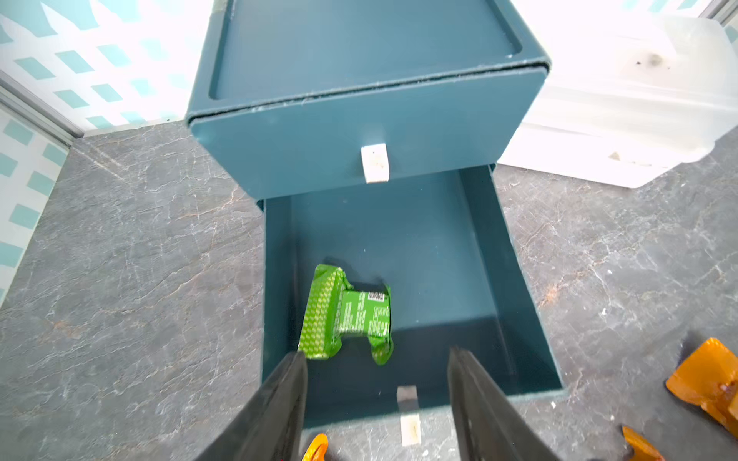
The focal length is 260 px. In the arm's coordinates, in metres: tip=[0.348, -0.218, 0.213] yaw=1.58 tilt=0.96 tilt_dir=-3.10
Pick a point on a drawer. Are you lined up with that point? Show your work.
Drawer: at (416, 234)
Where the gripper would land, going straight down: (381, 369)
Error right in the picture ≈ 0.038 m
Error up in the picture ≈ 0.113 m
Picture right, in the arm's axes = (cos(yaw), sin(yaw)) = (cos(1.58), sin(1.58)) = (-0.009, 1.000)
Picture up, in the arm's axes = (-sin(yaw), cos(yaw)) = (-1.000, -0.009)
Move = error right * picture right + error up * picture up = 0.038 * (-0.009, 1.000) + 0.113 * (-1.000, -0.009) = (-0.113, 0.037) m
Target = tip + move = (0.348, -0.218) + (-0.113, 0.037) = (0.235, -0.181) m
Distance to move = sqrt((-0.113)^2 + 0.037^2) = 0.119 m
Lined up (within 0.02 m)? 0.119 >= 0.02, so no
